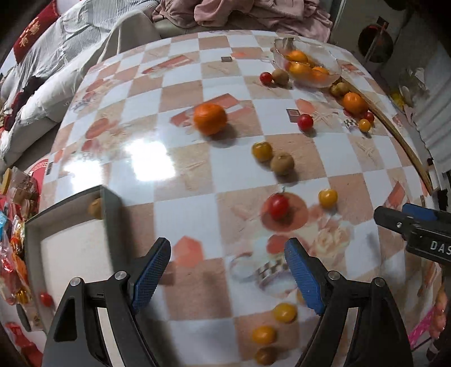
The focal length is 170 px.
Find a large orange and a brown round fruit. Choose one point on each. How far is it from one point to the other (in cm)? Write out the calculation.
Large orange: at (210, 117), depth: about 17.1 cm
Brown round fruit: at (282, 162), depth: about 16.2 cm
Gap across the image: about 8.7 cm
Depth gap = 17.1 - 16.2 = 0.9 cm
Straight-line distance = sqrt(gap across the image^2 + depth gap^2) = sqrt(8.7^2 + 0.9^2) = 8.7 cm
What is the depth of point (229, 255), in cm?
15.6
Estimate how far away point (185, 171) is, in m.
0.18
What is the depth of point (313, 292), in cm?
6.7
